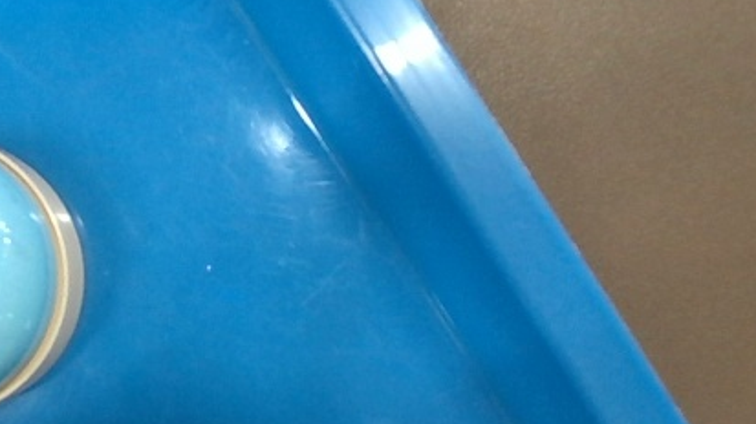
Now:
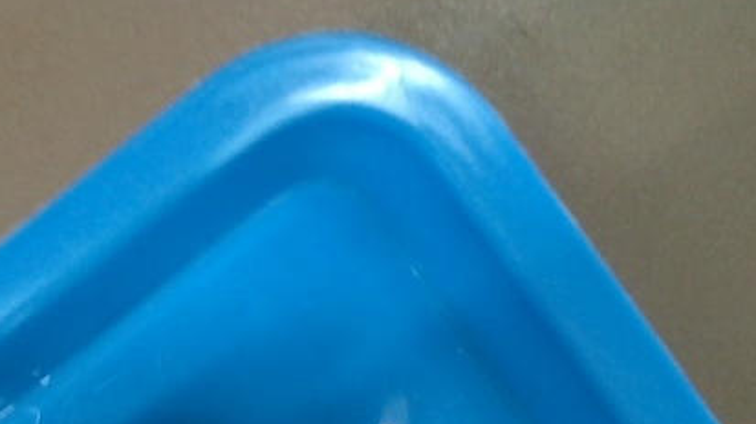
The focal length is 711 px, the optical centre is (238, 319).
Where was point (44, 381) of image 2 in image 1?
out of view
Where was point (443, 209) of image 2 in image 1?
out of view
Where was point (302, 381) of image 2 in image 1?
[95, 67]
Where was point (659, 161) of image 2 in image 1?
out of view
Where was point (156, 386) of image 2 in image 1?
out of view
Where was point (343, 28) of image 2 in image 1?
out of view
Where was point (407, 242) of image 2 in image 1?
out of view
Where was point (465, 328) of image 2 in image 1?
[254, 20]
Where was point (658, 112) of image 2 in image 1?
out of view
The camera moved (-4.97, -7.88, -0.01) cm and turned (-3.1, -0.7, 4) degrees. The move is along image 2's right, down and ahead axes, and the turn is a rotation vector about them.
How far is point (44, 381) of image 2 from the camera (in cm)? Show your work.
In image 1: out of view, so can't triangulate
Estimated depth ≈ 16.0 cm
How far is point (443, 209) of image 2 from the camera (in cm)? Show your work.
In image 1: out of view, so can't triangulate
Estimated depth ≈ 13.3 cm
